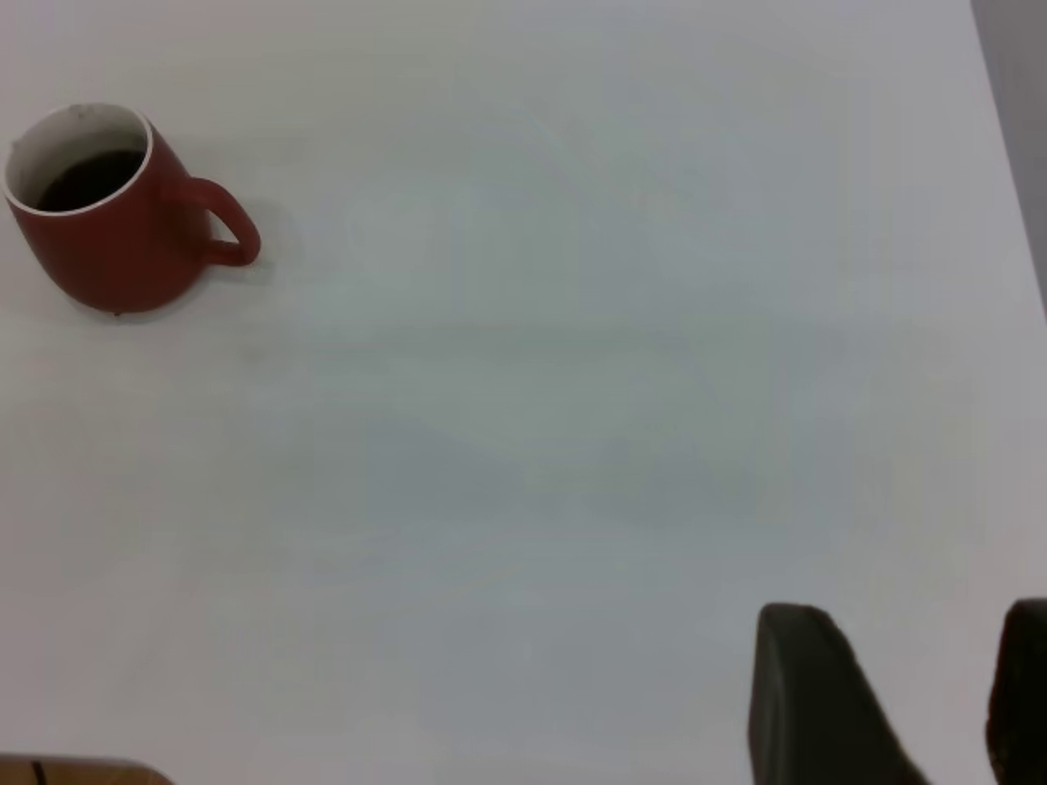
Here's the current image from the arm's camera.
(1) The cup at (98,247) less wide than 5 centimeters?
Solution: no
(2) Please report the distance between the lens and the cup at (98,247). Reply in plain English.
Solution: Along the camera's viewing axis, the cup at (98,247) is 510 millimeters out.
